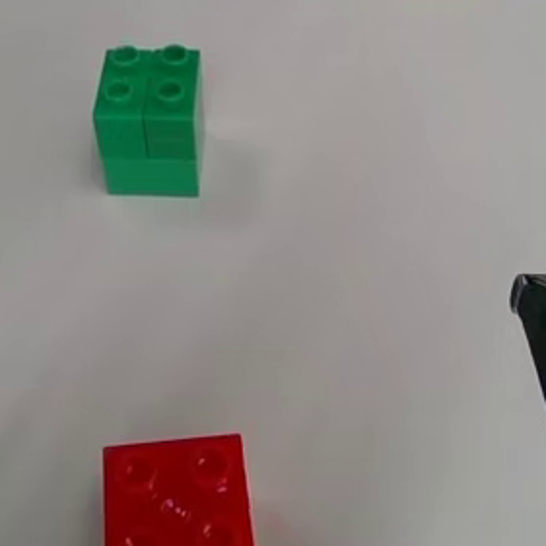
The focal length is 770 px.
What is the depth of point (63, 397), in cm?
20.8
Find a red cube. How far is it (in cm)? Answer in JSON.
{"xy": [179, 541], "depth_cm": 15.1}
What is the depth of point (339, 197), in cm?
24.5
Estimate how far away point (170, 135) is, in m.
0.226
